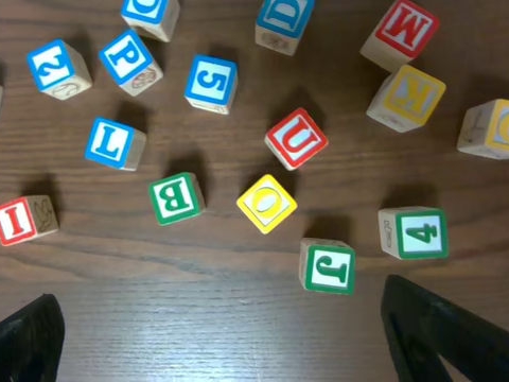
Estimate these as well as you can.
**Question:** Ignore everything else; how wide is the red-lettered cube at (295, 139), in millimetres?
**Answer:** about 32 mm

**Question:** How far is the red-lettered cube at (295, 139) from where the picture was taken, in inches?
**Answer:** about 8.9 in

